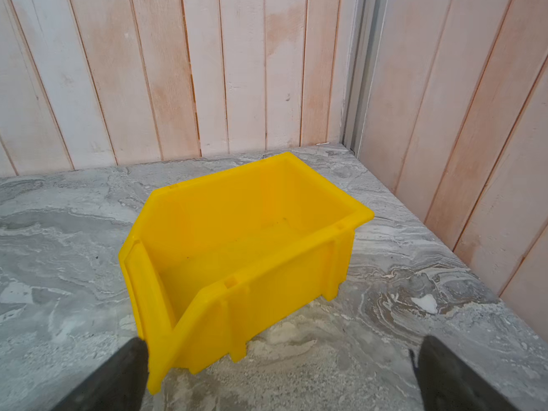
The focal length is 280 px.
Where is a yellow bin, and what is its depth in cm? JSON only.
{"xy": [238, 245], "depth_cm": 29.7}
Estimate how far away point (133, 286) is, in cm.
20.2
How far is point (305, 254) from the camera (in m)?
0.191
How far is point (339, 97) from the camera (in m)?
0.525
